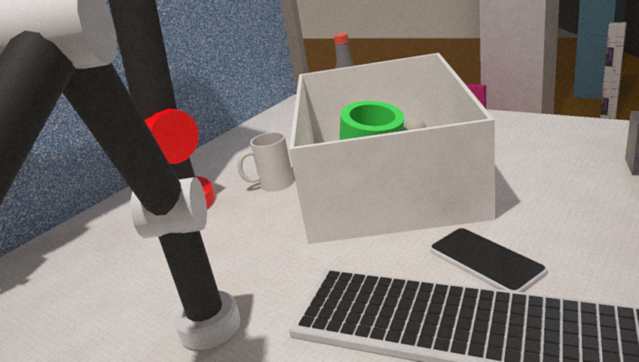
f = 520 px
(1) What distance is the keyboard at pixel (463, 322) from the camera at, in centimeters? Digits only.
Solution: 61.9
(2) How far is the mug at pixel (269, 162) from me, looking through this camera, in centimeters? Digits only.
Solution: 100.4
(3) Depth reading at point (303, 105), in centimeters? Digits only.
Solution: 104.0
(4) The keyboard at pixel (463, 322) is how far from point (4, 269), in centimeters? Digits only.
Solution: 79.5
